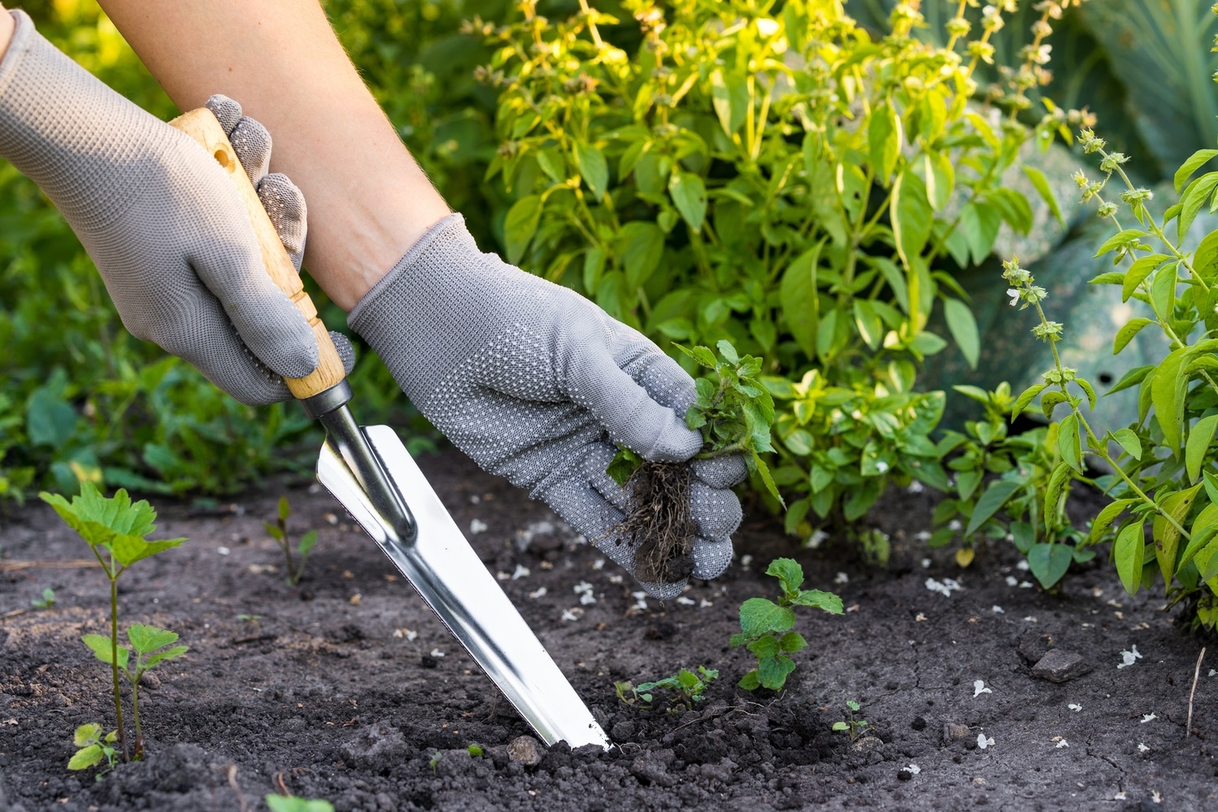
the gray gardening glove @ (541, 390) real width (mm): 87
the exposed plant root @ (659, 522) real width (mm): 36
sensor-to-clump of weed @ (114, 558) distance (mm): 528
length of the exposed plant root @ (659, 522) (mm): 51
